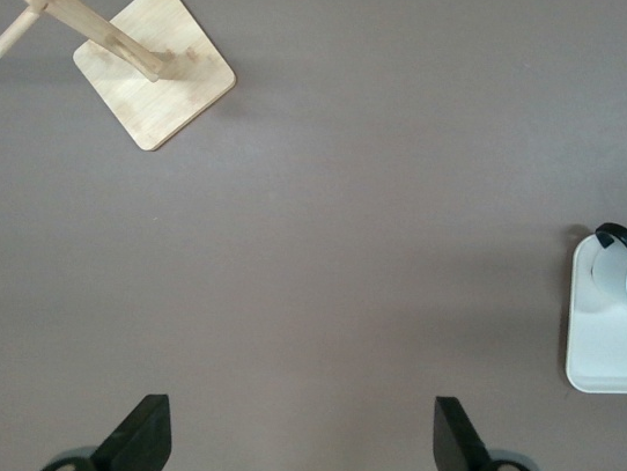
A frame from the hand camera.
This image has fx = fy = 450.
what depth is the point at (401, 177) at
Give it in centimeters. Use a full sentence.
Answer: Relative to the camera, the point at (401, 177) sits at a depth of 60.2 cm.
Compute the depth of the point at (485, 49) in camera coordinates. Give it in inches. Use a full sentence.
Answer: The camera sees the point at (485, 49) at a depth of 22.8 in.
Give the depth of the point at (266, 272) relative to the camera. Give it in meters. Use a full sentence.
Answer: The camera sees the point at (266, 272) at a depth of 0.626 m.
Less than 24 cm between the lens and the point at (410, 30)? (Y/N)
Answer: N
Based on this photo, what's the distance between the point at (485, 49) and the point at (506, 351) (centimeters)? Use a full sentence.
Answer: Taking depth into account, the point at (485, 49) and the point at (506, 351) are 40.7 cm apart.
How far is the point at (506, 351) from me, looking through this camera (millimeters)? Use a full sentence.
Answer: The camera is separated from the point at (506, 351) by 610 mm.
